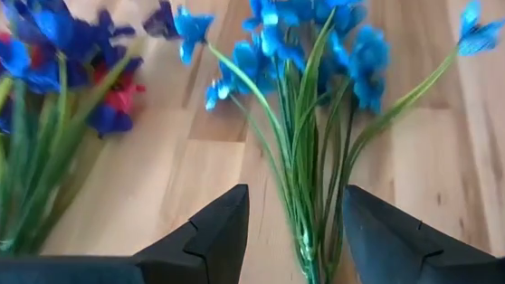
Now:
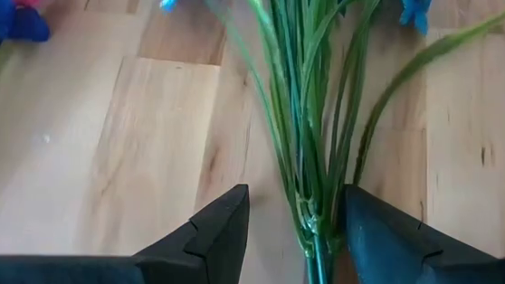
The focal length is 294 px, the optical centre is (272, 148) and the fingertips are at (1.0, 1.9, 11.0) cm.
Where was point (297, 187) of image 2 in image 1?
[297, 222]
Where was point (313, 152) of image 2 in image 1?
[307, 188]
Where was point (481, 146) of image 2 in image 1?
[436, 192]
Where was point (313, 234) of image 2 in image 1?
[312, 260]
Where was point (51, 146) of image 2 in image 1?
[132, 203]
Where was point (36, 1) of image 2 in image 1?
[126, 106]
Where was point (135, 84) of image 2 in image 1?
[187, 157]
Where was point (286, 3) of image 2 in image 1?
[283, 104]
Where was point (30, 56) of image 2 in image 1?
[120, 142]
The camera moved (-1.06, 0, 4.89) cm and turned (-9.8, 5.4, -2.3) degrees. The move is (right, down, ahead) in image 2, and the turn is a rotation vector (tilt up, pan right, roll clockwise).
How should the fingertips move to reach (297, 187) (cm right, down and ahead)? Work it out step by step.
Same point in image 1: (297, 222)
Lens distortion: small
With the camera's turn undone = (297, 222) rotated by (9.8, -5.4, 2.3) degrees = (267, 170)
Shift in x = 267 - 297 = -30 px
Pixels from centre = 267 - 272 = -5 px
Depth = (focal length * move right - pixels from centre * move ahead) / shift = (294 * (-1.06) - (-5) * 4.89) / (-30) = (-311.64 - (-24.45)) / (-30) = -287.19 / (-30) = 9.6 cm
Right of the camera = (x - centre x) * depth / focal length = (297 - 272) * 9.6 / 294 = 0.8 cm
Down from the camera = (y - centre y) * depth / focal length = (187 - 148) * 9.6 / 294 = 1.3 cm
Offset = (right, down, depth) - fingertips = (0.8, 1.3, 9.6) - (1.0, 1.9, 11.0) = (-0.2, -0.6, -1.4) cm
Is that point where the fingertips would close? maybe
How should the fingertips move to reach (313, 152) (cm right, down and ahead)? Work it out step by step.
Same point in image 1: (307, 188)
Lens distortion: small
With the camera's turn undone = (307, 188) rotated by (9.8, -5.4, 2.3) degrees = (278, 138)
Shift in x = 278 - 313 = -35 px
Pixels from centre = 278 - 272 = 6 px
Depth = (focal length * move right - pixels from centre * move ahead) / shift = (294 * (-1.06) - 6 * 4.89) / (-35) = (-311.64 - 29.34) / (-35) = -340.98 / (-35) = 9.7 cm
Right of the camera = (x - centre x) * depth / focal length = (313 - 272) * 9.7 / 294 = 1.4 cm
Down from the camera = (y - centre y) * depth / focal length = (152 - 148) * 9.7 / 294 = 0.1 cm
Offset = (right, down, depth) - fingertips = (1.4, 0.1, 9.7) - (1.0, 1.9, 11.0) = (0.4, -1.8, -1.3) cm
Is that point where the fingertips would close? no
